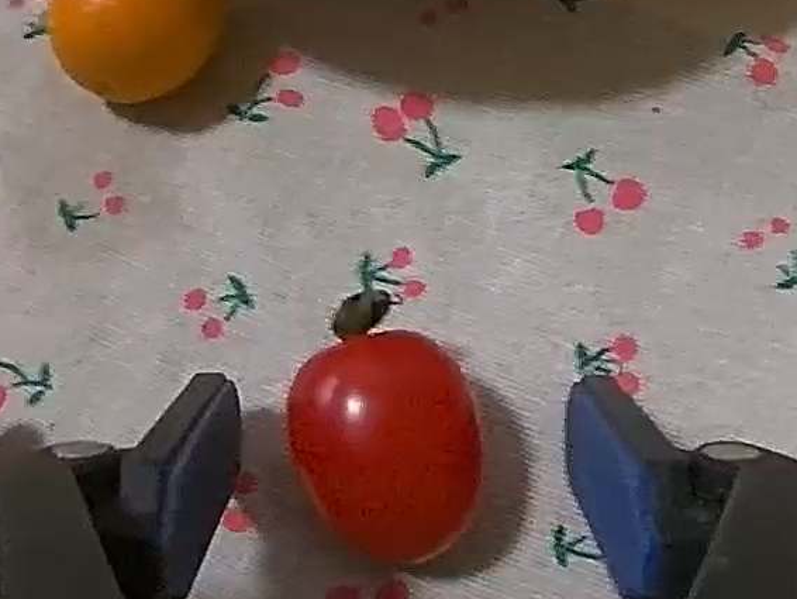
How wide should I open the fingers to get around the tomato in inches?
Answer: 1.2 in.
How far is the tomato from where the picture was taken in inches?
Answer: 5.2 in.
